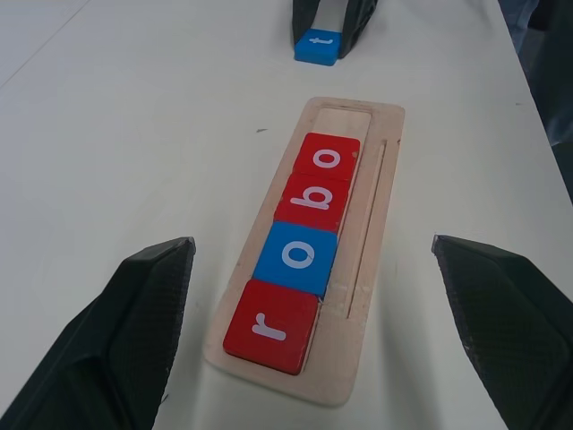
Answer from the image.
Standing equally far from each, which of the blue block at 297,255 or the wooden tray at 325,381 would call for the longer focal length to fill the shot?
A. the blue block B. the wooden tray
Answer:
A.
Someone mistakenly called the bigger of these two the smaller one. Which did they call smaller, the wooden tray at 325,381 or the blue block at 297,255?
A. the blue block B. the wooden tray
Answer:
B.
